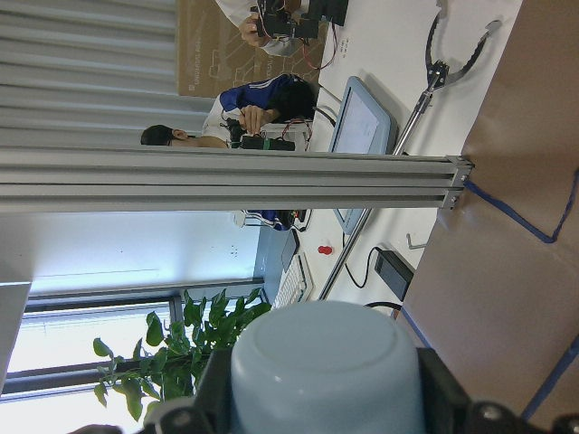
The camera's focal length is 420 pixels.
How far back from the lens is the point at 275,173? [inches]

17.8 inches

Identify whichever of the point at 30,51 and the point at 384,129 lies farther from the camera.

the point at 30,51

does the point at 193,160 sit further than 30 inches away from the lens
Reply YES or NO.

NO

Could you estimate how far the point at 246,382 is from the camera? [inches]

4.6 inches

